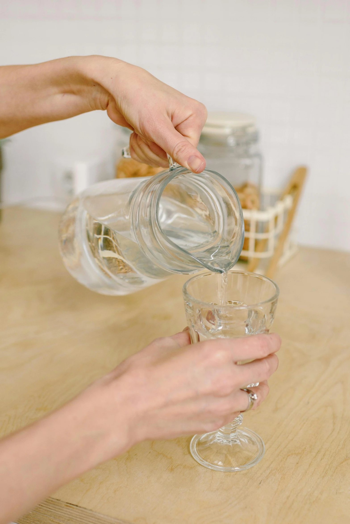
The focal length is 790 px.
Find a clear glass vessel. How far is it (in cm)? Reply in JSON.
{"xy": [229, 324], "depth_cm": 66.5}
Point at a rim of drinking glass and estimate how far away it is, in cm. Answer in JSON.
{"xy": [230, 306], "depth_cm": 64.0}
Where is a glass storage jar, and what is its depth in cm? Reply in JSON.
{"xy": [234, 153], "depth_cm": 103.5}
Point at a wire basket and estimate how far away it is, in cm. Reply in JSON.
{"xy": [272, 227], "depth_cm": 99.2}
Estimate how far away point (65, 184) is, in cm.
115.7
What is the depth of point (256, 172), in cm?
104.8
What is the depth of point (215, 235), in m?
0.736
